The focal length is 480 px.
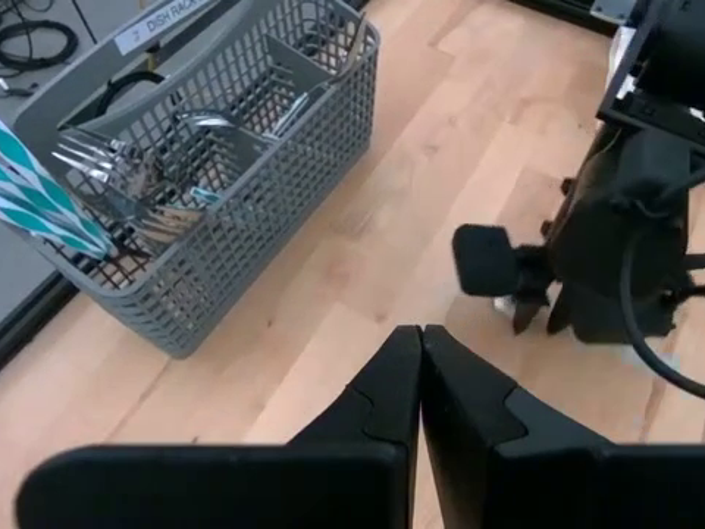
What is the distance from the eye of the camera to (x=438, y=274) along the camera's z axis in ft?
1.499

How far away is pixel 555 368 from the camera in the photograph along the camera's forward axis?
1.339 ft

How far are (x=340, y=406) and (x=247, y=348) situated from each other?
1.199ft

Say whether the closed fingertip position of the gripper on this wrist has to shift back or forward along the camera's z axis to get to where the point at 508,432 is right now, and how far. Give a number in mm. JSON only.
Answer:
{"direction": "back", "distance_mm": 49}

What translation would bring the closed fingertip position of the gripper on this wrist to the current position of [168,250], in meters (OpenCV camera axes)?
(-0.136, -0.029, 0.210)

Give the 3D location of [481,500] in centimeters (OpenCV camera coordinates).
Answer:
(1.8, 3.3, 6.5)

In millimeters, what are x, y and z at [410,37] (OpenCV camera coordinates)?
(79, -307, 640)

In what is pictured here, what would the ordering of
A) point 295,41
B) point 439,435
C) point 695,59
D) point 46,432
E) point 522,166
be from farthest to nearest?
point 522,166
point 295,41
point 46,432
point 695,59
point 439,435

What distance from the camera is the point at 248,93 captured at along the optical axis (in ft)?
1.424

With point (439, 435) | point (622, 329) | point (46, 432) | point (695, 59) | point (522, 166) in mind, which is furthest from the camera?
point (522, 166)

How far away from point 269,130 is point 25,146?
22.3 cm

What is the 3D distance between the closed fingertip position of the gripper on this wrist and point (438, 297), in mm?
342

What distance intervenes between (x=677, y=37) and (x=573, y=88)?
1.297ft

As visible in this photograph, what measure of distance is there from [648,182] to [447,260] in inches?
10.10

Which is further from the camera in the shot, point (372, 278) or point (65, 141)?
point (372, 278)

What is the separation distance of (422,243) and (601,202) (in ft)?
0.832

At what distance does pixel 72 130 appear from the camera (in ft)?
1.004

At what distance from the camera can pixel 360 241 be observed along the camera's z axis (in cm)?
47.5

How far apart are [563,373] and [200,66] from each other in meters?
0.392

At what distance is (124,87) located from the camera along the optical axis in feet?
1.099

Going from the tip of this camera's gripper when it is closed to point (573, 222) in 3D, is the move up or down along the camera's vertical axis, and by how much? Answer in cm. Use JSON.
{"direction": "up", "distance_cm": 4.2}

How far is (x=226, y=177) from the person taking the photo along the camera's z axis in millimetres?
408

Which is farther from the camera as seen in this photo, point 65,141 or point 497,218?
point 497,218

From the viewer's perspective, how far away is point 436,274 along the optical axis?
0.457 meters

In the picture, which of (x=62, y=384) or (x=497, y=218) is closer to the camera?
(x=62, y=384)

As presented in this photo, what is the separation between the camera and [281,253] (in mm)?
469

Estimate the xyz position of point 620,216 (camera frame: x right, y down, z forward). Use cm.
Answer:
(13.2, -2.4, 22.6)
